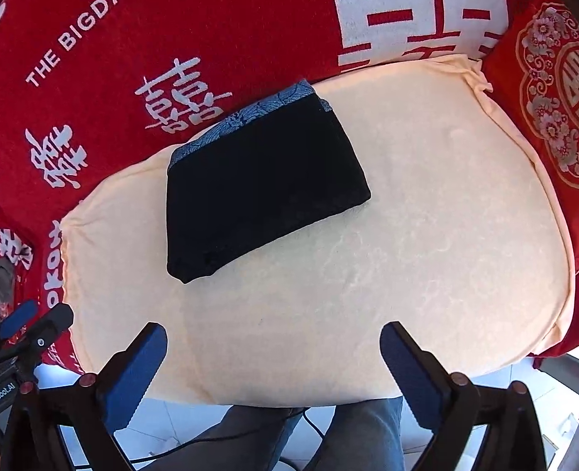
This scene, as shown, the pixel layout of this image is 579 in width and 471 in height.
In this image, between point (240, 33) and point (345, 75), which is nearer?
point (240, 33)

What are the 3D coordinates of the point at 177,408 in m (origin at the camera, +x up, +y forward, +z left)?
(-0.791, 0.894, 0.508)

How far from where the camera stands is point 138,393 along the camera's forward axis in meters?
0.07

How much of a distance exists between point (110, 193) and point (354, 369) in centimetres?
63.0

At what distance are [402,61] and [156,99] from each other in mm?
439

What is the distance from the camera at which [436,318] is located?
0.918 ft

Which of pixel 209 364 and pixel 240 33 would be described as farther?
pixel 209 364

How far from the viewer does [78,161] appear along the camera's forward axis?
406 millimetres

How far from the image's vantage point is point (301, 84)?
315 mm

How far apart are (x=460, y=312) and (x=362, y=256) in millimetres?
158

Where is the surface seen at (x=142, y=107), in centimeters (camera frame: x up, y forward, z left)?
(24.0, 37.0, 26.3)

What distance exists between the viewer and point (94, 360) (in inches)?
17.40

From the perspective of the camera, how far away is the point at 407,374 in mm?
81

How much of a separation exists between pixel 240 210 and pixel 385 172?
203mm

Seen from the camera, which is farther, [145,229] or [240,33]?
[145,229]

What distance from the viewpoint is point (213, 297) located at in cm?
37.7

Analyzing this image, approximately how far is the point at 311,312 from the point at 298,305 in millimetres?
20

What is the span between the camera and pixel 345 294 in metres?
0.32

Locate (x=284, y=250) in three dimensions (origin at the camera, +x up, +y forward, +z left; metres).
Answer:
(-0.020, 0.349, 0.007)

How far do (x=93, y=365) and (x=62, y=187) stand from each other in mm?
470

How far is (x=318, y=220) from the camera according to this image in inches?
13.08
